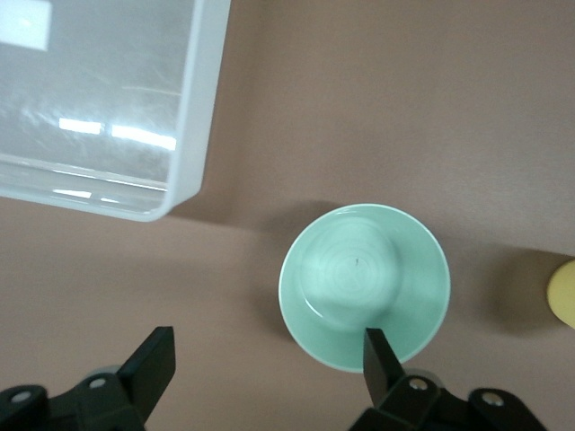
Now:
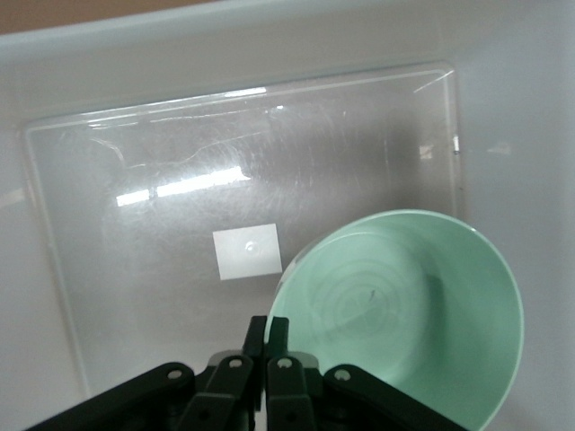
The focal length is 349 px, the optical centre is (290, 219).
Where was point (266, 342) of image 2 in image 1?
on the gripper
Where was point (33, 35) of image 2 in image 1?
out of view
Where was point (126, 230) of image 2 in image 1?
out of view
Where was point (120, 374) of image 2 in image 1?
out of view
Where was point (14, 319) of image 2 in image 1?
out of view
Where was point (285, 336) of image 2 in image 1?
on the gripper
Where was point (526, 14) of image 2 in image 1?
out of view
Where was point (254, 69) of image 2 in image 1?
out of view
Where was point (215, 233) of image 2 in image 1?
out of view
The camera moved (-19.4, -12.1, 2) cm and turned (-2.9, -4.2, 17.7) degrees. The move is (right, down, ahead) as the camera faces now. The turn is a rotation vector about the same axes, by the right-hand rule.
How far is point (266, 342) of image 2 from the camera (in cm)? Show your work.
Match in image 1: it moves with the camera, so can't triangulate
Estimated depth ≈ 13.6 cm
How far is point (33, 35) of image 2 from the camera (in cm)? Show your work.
Match in image 1: out of view, so can't triangulate
Estimated depth ≈ 13.2 cm
